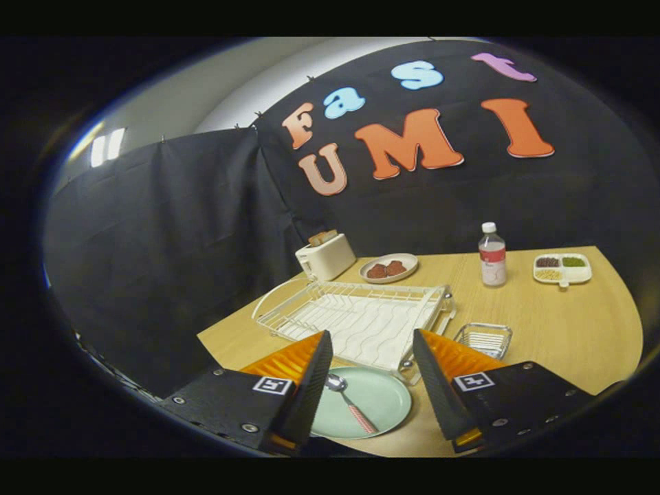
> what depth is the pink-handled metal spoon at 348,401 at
Roughly 27.6 centimetres from the viewpoint.
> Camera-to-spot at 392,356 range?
I'd estimate 34.3 centimetres.
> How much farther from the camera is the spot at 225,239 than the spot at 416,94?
60.0 centimetres behind.
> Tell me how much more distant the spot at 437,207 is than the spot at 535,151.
My estimate is 30.8 centimetres.
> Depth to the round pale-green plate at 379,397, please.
26.1 centimetres or so.
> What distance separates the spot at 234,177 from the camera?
About 112.7 centimetres from the camera.
